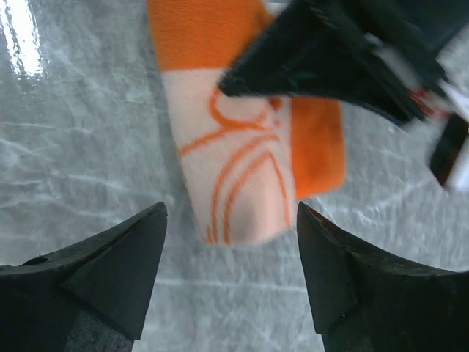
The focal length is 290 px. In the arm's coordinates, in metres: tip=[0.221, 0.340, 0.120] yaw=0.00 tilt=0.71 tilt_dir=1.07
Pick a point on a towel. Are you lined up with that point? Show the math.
Towel: pixel (256, 154)
Where the gripper would land if lowered straight down: (203, 182)
Gap right in the picture ≈ 0.035 m
Gap up in the picture ≈ 0.019 m
Picture right, in the arm's axes = (cos(yaw), sin(yaw)) = (cos(0.00), sin(0.00)) = (1.000, 0.000)
Picture up, in the arm's axes = (-sin(yaw), cos(yaw)) = (0.000, 1.000)
Move = gap right × picture right + gap up × picture up = 0.035 × (1.000, 0.000) + 0.019 × (0.000, 1.000) = (0.035, 0.019) m
Target = tip + move = (0.221, 0.340) + (0.035, 0.019) = (0.256, 0.359) m
Distance to move = √(0.035² + 0.019²) = 0.040 m
Lined up (within 0.02 m)? 0.040 ≥ 0.02, so no
